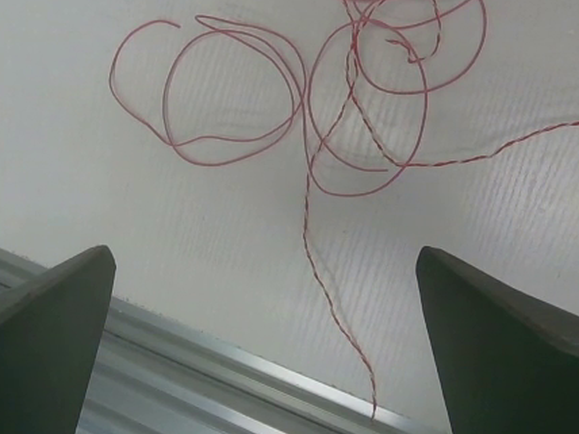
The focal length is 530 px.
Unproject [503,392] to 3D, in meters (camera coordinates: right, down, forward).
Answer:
(0.039, 0.032, 0.100)

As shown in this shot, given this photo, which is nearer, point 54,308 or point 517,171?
point 54,308

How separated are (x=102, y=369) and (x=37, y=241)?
99 millimetres

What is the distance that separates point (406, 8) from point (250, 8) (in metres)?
0.086

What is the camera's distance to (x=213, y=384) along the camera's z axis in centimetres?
34.1

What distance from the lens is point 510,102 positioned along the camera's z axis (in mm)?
270

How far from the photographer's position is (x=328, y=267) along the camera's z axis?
308 mm

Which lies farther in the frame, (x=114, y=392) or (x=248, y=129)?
(x=114, y=392)

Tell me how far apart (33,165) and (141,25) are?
0.122m

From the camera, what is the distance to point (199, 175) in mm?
318

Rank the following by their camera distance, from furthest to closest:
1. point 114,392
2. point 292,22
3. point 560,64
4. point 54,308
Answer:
point 114,392 > point 292,22 > point 560,64 > point 54,308

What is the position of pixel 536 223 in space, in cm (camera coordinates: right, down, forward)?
(12.7, 0.3, 27.6)

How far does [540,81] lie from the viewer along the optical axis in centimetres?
26.6

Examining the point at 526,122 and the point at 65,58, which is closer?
the point at 526,122

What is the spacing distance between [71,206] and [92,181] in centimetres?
2.4

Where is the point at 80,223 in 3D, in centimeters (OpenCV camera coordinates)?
(-13.9, 0.5, 34.5)

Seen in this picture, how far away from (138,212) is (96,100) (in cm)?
7.6

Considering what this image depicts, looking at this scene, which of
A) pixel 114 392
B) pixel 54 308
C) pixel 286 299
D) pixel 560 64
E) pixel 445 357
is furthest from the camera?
pixel 114 392

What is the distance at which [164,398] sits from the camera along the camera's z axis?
350 mm

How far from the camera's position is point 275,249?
31.4cm

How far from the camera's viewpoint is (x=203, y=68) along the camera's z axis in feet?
1.006

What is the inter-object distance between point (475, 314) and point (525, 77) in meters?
0.196

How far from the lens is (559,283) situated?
278 mm
